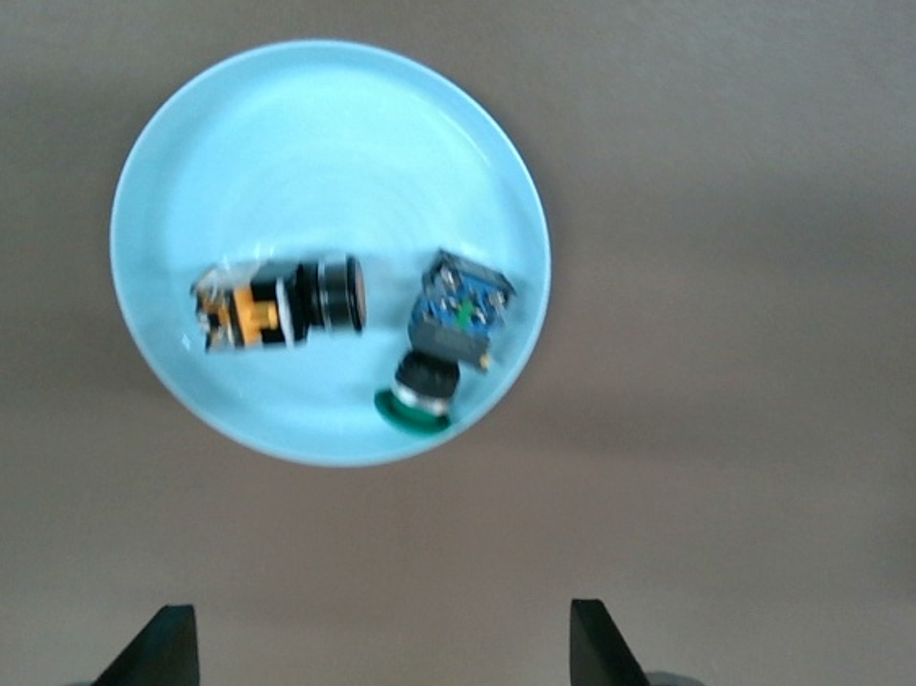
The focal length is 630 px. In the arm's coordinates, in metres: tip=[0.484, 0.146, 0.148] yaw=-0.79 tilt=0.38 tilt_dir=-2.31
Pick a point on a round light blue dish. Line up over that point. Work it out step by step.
Round light blue dish: at (308, 149)
Where the gripper would land: (396, 377)
Gap right in the image: about -0.033 m
Gap up in the image: about 0.096 m
Image right, in the arm's axes = (cos(yaw), sin(yaw)) = (cos(-0.79), sin(-0.79)) = (0.704, -0.710)
Image up, in the arm's axes = (-sin(yaw), cos(yaw)) = (0.710, 0.704)
Move = gap right * image right + gap up * image up = -0.033 * (0.704, -0.710) + 0.096 * (0.710, 0.704) = (0.045, 0.091) m
Target = tip + move = (0.484, 0.146) + (0.045, 0.091) = (0.529, 0.237) m
Distance to move = sqrt(0.045^2 + 0.091^2) = 0.102 m
Lined up before the move (within 0.02 m)? 0.102 >= 0.02, so no
